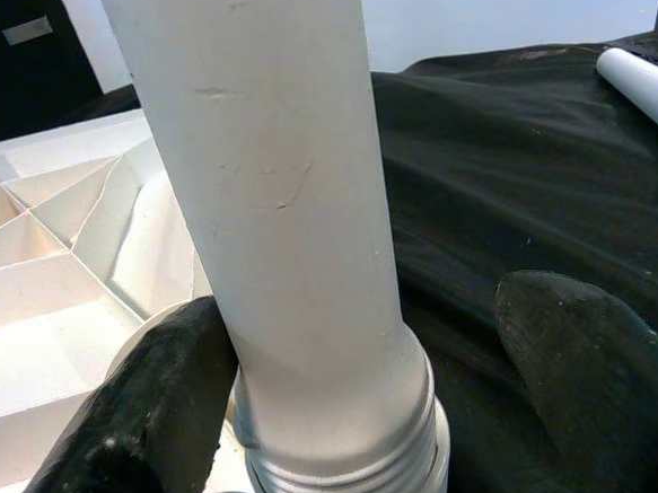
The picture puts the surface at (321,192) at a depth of 0.069 m.
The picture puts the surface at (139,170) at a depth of 0.354 m.
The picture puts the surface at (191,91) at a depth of 0.063 m.
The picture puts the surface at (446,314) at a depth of 0.196 m.
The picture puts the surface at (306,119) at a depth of 0.065 m.
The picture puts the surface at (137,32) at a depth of 0.062 m.
